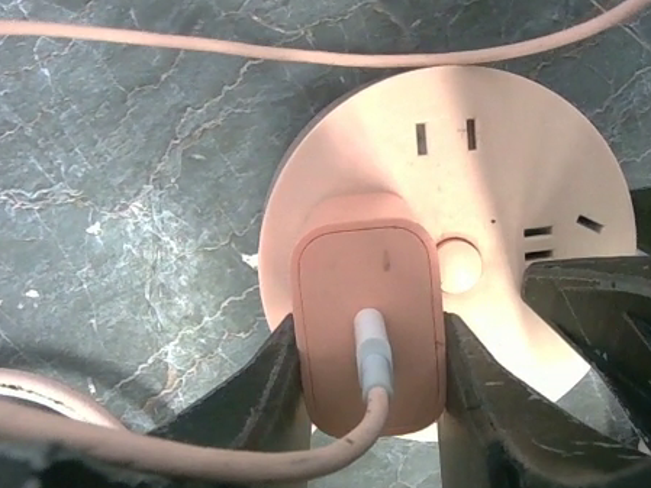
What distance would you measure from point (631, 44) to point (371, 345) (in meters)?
0.13

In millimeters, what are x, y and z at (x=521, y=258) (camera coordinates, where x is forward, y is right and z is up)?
(157, 50, -4)

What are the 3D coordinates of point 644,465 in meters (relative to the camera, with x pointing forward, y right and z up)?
(0.038, 0.021, -0.014)

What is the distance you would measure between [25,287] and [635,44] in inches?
7.51

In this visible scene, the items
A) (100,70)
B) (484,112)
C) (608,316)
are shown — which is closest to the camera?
(608,316)

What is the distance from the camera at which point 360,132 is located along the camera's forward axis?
0.15 meters

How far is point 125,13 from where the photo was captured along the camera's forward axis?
0.562ft

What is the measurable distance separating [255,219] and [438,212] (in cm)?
5.7

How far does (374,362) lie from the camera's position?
0.11 m

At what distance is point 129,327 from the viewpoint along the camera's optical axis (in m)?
0.19

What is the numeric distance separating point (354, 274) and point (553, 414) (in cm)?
4.3

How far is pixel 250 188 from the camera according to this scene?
0.18 m

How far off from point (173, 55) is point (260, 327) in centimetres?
8.1

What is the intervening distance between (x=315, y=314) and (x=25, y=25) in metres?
0.12

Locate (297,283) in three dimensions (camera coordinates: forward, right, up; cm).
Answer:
(11.3, -0.5, -0.7)

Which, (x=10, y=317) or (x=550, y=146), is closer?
(x=550, y=146)

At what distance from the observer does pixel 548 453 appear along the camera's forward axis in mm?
69

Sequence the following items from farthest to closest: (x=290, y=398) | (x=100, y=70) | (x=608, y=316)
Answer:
(x=100, y=70) > (x=608, y=316) > (x=290, y=398)

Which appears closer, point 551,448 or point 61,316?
point 551,448

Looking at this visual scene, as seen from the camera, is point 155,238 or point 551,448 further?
point 155,238

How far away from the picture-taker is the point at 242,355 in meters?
0.19

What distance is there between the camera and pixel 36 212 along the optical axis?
0.594 feet

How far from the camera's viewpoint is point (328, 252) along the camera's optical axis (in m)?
0.11
